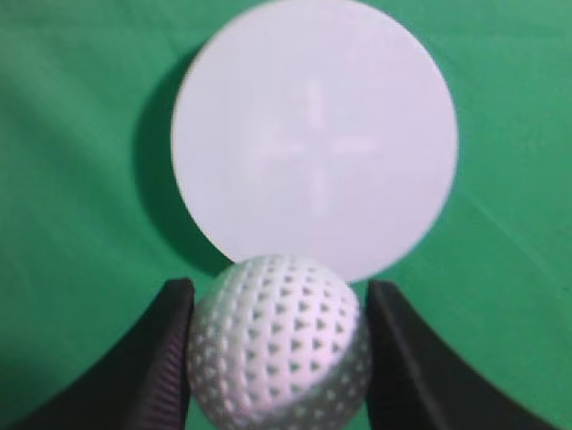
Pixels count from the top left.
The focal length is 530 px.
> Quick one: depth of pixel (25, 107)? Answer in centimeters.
23.5 cm
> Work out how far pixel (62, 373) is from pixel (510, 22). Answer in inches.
9.8 in
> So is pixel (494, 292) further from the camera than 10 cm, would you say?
Yes
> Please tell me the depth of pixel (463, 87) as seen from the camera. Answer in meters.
0.223 m
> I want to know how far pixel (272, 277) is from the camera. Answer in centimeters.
10.5 cm
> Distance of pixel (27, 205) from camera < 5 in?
No
